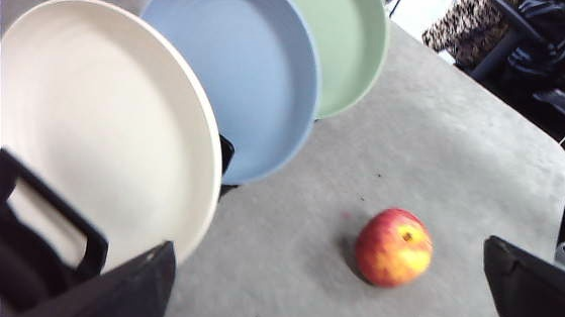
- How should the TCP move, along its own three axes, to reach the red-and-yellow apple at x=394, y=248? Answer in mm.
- It's 61 mm to the right, 160 mm down and 267 mm forward.
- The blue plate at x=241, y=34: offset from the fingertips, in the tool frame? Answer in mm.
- The hand-frame displacement from the fingertips to the blue plate at x=241, y=34 is 85 mm to the left, 32 mm up and 336 mm forward.
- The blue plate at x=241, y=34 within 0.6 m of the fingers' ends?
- yep
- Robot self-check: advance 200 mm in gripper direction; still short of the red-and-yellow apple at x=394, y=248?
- yep
